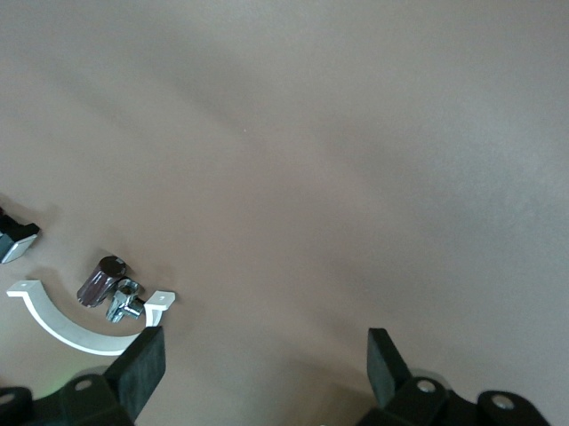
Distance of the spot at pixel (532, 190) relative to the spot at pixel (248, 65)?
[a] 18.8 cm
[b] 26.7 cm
[b] 26.7 cm
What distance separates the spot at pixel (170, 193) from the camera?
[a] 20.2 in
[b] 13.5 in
[b] 13.5 in
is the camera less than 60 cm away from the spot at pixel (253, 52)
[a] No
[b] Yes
[b] Yes
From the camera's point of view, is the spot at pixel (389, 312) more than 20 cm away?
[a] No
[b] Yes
[b] Yes
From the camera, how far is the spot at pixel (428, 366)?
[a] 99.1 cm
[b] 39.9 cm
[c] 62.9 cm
[b] 39.9 cm
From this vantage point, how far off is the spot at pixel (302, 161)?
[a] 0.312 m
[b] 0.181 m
[a] 0.312 m
